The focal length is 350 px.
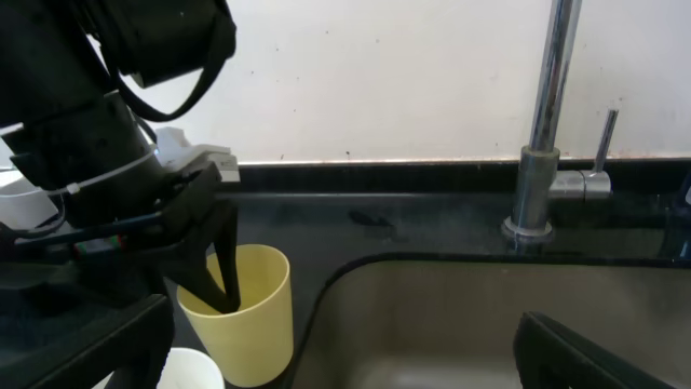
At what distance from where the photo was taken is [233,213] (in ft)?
0.818

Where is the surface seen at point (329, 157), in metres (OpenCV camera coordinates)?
(-0.020, -0.058, 0.505)

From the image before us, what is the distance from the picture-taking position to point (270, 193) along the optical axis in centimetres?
52.6

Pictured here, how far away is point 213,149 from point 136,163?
0.275 ft

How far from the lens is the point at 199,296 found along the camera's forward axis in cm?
21.6

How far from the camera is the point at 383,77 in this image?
0.439 metres

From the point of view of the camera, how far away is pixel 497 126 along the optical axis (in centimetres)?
44.0

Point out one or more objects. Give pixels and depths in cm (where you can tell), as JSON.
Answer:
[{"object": "yellow cup", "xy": [251, 313], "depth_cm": 21.6}, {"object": "white cup", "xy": [194, 370]}]

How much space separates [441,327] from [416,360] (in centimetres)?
3.8

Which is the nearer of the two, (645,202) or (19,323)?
(19,323)

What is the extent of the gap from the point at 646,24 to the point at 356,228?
1.256ft

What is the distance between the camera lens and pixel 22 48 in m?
0.153

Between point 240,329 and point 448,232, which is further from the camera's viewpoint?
point 448,232

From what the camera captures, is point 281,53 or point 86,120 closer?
point 86,120

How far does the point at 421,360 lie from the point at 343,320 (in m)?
0.072

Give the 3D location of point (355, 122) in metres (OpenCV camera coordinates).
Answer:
(0.016, -0.101, 0.473)

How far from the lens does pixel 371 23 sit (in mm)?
414

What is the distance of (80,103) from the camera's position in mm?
171
